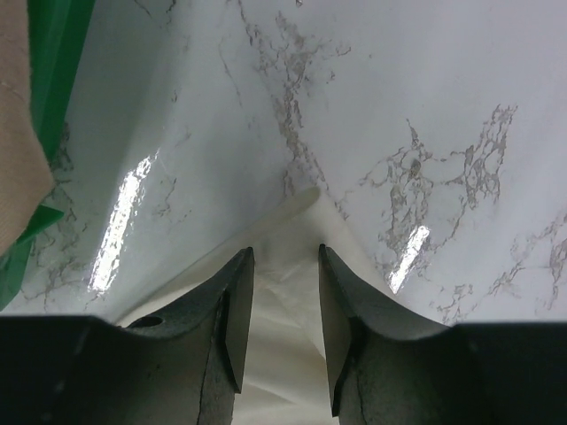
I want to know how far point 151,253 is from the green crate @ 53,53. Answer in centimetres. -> 9.3cm
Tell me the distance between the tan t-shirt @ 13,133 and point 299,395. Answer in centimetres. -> 17.1cm
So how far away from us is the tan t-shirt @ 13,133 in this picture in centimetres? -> 6.6cm
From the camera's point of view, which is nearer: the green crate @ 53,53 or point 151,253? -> The green crate @ 53,53
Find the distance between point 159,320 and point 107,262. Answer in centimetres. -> 9.3cm
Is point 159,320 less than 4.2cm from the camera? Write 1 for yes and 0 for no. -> 0
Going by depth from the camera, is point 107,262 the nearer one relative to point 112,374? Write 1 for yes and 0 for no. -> 0
